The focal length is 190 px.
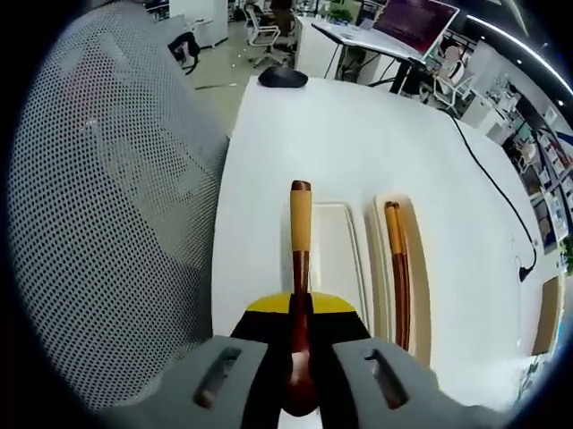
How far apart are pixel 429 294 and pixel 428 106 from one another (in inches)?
21.66

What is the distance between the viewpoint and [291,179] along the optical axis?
215 mm

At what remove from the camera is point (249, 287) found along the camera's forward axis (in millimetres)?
155

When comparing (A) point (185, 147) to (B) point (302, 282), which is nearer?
(B) point (302, 282)

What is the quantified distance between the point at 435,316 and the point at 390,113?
37.3 centimetres

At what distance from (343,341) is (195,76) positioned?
3.17 meters

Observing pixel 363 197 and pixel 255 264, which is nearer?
pixel 255 264

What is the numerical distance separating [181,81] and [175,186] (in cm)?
11.9

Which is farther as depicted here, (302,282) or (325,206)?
(325,206)

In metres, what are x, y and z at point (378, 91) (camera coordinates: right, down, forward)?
(0.208, -0.299, 0.380)

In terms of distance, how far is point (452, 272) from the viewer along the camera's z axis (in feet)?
0.57

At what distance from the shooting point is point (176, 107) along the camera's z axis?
0.14 metres

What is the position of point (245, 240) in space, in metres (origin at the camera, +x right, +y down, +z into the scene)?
(-0.048, 0.030, 0.175)

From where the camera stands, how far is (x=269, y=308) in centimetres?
8.5

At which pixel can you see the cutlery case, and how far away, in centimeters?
[358, 268], 17.1 centimeters

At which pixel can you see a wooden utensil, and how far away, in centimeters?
(300, 259), 12.0 centimeters

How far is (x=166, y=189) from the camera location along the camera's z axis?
13.8 centimetres

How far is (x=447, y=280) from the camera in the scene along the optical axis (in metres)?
0.17

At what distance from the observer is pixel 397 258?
0.17 metres
